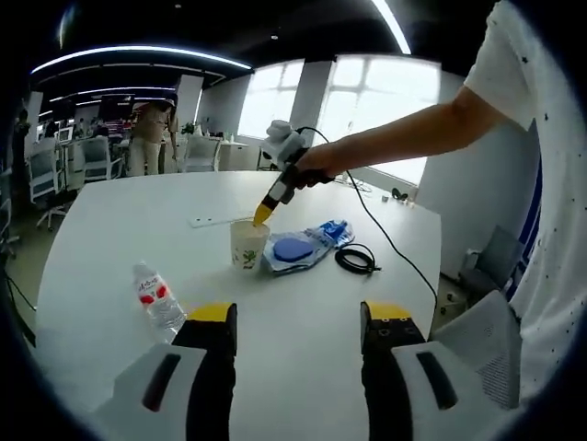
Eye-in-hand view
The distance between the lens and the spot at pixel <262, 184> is 0.99 m.
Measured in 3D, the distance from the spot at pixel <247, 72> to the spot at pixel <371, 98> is 3.56 m.
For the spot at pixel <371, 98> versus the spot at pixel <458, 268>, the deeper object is the spot at pixel <371, 98>.
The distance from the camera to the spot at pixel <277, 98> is 3.38 m.
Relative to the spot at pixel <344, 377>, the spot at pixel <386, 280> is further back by 0.23 m.
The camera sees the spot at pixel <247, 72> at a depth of 3.85 m.
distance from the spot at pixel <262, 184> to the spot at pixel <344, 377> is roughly 0.92 m
